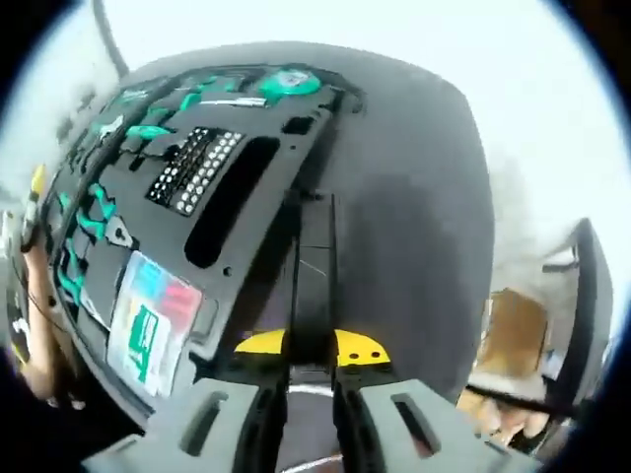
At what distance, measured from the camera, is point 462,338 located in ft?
0.395

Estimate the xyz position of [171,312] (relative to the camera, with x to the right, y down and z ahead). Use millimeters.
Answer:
(-91, 49, 104)

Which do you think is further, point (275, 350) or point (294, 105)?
point (294, 105)

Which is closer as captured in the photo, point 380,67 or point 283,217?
point 283,217

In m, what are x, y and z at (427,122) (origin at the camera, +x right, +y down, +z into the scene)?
(0.137, -0.137, 0.196)

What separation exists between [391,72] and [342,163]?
247mm

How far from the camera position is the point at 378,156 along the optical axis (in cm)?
16.9

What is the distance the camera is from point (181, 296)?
108 millimetres

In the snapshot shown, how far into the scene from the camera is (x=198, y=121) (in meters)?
0.161

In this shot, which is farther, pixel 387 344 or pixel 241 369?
pixel 387 344

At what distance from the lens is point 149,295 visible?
107 mm

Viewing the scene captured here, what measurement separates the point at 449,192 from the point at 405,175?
0.048 meters

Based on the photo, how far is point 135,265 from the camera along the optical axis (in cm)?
11.3

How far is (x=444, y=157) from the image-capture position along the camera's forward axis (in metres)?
0.177

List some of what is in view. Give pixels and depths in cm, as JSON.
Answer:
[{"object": "grey tabletop", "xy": [414, 217], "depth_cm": 15.0}, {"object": "toolbox", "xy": [237, 246], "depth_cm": 11.3}]

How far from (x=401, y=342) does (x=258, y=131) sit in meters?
0.192

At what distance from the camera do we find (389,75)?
0.784 feet

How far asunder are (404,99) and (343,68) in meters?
0.107
